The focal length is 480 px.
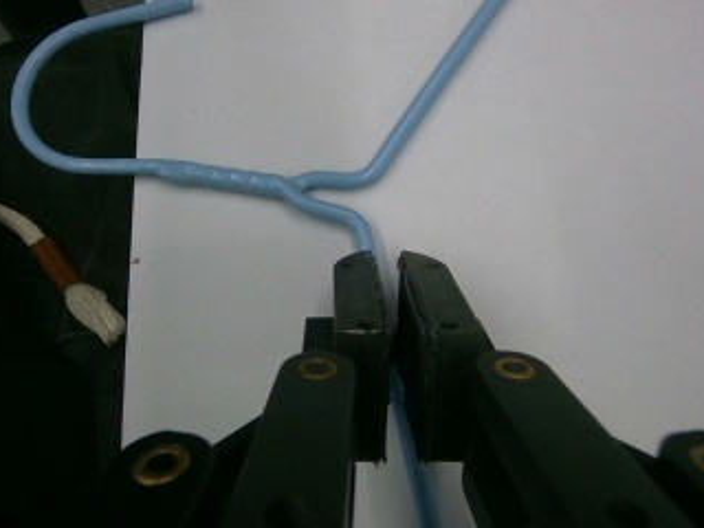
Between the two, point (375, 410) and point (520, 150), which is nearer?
point (375, 410)

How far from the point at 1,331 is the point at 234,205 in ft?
0.351

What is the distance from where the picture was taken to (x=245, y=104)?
129mm

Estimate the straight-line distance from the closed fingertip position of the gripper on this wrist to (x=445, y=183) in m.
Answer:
0.035

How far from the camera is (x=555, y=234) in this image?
117mm

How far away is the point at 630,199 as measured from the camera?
11.8cm

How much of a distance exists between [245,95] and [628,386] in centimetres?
11.9

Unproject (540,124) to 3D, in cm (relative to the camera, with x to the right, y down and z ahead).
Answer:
(4.9, -3.6, 12.5)

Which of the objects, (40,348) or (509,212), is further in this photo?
(40,348)

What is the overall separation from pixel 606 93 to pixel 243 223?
10.1 centimetres

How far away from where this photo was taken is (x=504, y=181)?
121mm

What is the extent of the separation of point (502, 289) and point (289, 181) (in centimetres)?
5.4

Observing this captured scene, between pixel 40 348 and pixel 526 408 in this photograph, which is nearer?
pixel 526 408

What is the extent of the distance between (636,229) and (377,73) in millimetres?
77

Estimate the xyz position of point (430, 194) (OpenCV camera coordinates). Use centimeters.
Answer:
(1.9, -1.7, 11.5)

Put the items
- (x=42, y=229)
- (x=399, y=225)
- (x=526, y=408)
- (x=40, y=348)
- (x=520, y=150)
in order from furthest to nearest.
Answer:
(x=42, y=229)
(x=40, y=348)
(x=520, y=150)
(x=399, y=225)
(x=526, y=408)

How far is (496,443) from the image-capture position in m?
0.062

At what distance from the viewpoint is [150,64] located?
0.133 m

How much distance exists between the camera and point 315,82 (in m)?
0.130

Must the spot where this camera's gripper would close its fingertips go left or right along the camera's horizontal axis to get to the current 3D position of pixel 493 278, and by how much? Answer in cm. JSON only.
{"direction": "right", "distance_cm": 2.5}

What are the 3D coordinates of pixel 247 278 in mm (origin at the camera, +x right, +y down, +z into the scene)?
(-23, 3, 103)

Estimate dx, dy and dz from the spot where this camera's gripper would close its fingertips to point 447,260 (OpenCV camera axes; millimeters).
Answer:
(13, -9, -10)

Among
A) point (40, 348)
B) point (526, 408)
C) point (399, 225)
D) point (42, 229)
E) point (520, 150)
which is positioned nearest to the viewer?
point (526, 408)

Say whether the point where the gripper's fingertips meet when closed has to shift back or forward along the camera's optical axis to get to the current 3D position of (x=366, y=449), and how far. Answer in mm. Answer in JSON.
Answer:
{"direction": "back", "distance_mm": 36}

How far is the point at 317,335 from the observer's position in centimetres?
8.4

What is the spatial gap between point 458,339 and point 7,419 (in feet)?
0.498

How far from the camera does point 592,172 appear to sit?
0.121 metres
